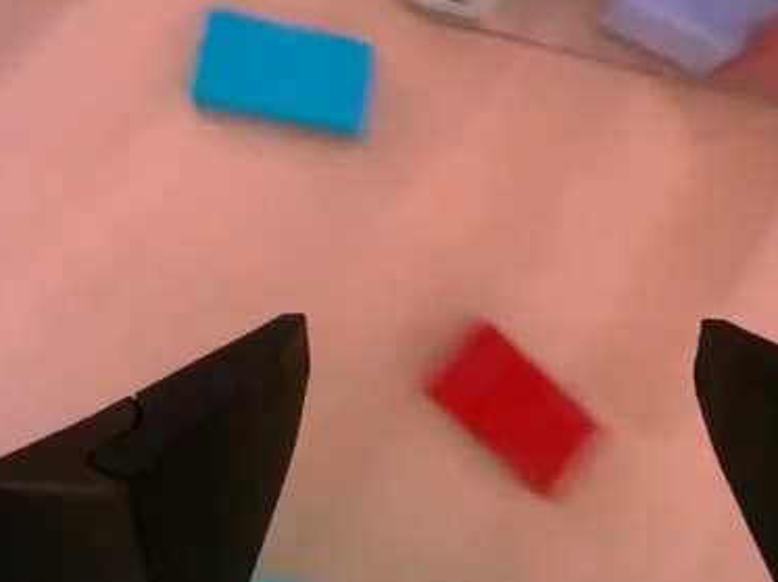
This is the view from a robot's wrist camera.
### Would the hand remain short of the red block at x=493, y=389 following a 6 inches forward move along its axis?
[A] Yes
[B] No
[B] No

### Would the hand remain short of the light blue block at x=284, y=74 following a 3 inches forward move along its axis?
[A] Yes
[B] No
[A] Yes

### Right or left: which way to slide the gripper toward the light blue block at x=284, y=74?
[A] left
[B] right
[A] left

